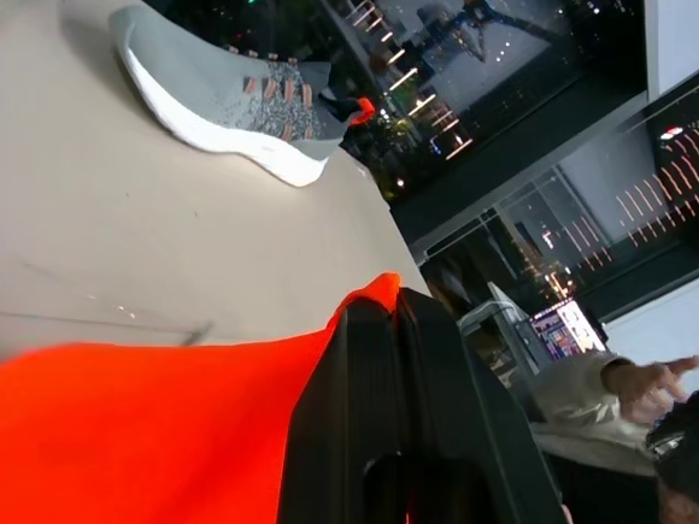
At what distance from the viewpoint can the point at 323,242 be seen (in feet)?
1.693

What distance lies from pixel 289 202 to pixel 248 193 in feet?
0.229

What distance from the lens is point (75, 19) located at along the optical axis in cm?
35.8

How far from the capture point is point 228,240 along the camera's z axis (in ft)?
1.197

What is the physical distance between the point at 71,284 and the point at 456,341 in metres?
0.217

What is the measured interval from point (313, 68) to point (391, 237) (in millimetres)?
373

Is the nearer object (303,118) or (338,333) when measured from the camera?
(338,333)

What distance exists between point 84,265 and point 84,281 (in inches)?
0.40

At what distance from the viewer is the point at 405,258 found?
80.0 centimetres

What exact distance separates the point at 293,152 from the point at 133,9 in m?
0.188

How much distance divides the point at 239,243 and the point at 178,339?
0.409 ft

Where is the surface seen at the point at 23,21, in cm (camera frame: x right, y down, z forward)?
(-21.3, -15.8, 30.8)

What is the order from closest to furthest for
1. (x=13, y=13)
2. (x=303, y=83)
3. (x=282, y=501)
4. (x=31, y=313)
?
1. (x=282, y=501)
2. (x=31, y=313)
3. (x=13, y=13)
4. (x=303, y=83)

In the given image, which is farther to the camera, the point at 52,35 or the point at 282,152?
the point at 282,152

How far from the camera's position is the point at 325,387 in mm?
67

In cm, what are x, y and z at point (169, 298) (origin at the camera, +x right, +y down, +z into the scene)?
(-10.5, 2.1, 27.7)

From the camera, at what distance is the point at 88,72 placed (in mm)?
337

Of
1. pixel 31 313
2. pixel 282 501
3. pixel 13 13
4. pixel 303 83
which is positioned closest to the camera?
pixel 282 501

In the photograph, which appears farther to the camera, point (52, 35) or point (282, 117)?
point (282, 117)

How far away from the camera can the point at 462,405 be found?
2.43 inches

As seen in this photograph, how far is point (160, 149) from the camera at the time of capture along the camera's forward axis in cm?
35.8

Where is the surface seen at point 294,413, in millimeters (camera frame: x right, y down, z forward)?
(-8, 22, 68)

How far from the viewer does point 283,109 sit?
435 millimetres
